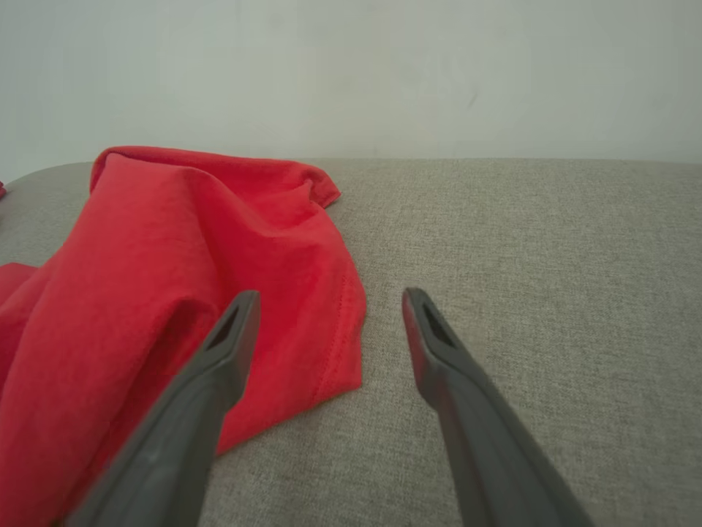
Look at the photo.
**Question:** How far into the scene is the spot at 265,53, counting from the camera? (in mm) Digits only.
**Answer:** 413

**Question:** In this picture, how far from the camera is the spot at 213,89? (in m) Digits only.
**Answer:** 0.464

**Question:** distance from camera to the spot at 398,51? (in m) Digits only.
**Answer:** 0.376

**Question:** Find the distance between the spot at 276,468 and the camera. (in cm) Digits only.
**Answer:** 13.4

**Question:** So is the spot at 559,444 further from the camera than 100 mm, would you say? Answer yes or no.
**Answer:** yes

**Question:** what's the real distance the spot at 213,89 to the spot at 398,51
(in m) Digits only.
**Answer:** 0.247

